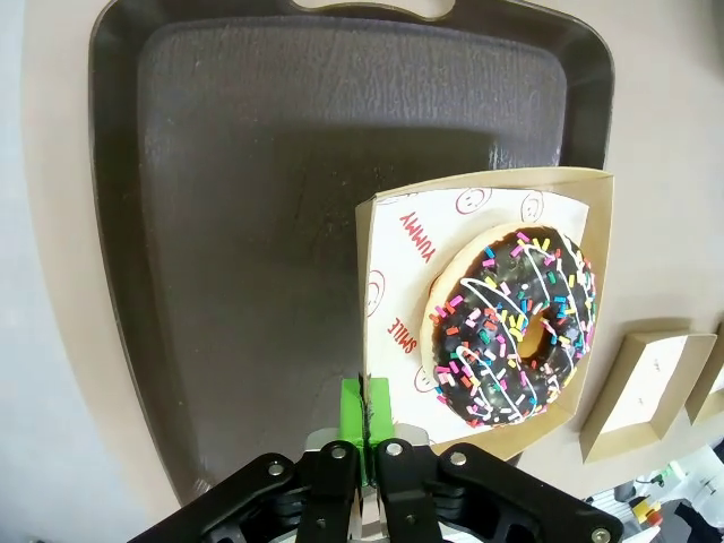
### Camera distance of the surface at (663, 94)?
About 22.3 cm from the camera.

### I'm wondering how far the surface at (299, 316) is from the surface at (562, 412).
~16.8 cm

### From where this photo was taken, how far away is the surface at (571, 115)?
Somewhere near 21.8 cm.

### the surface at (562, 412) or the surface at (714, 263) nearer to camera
I'd say the surface at (562, 412).

